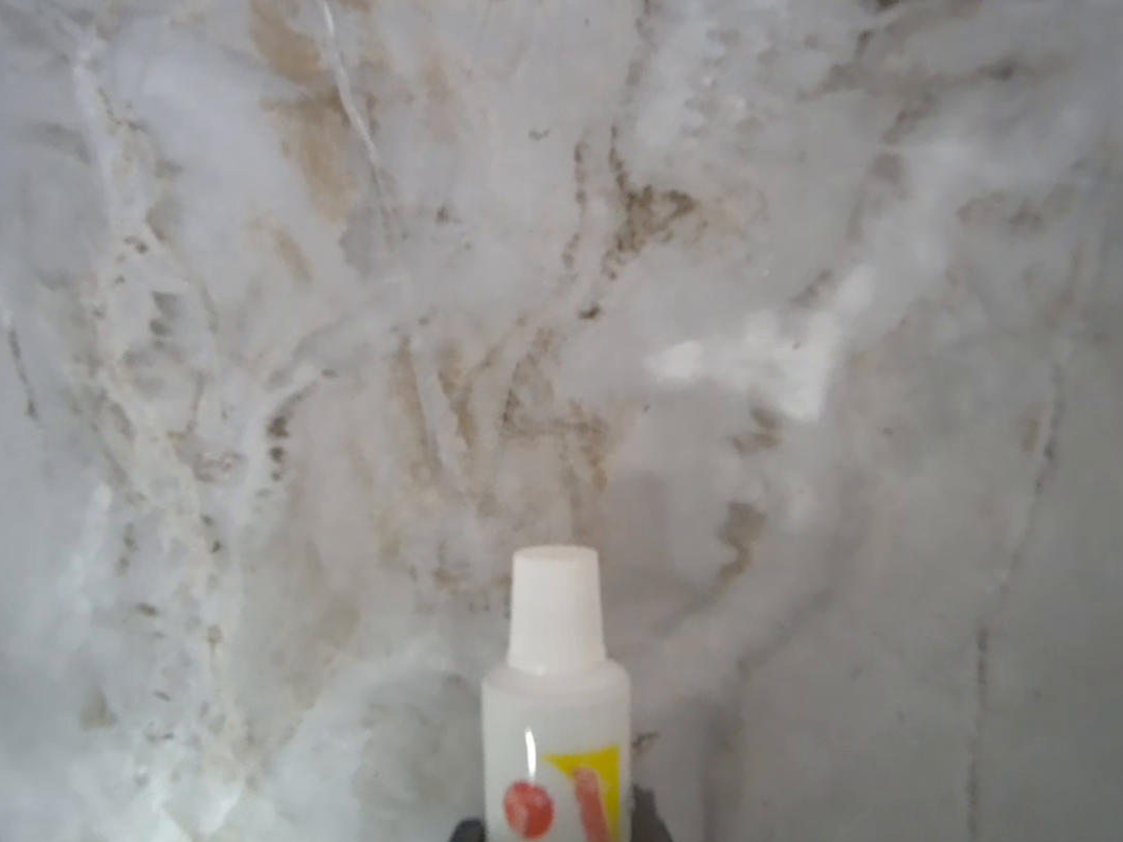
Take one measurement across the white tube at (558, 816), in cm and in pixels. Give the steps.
Actual span: about 1.6 cm
Edges: (485, 816), (626, 816)
Span in pixels = 626 - 485 = 141 px
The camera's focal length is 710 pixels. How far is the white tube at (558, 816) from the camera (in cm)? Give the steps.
Distance from the camera = focal length * actual span / span in pixels = 710 * 1.6 / 141 = 8.1 cm
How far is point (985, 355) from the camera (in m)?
0.100
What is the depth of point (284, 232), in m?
0.103
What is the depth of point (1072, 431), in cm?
9.9
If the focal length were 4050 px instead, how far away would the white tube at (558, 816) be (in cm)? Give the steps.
Distance from the camera = focal length * actual span / span in pixels = 4050 * 1.6 / 141 = 46.0 cm
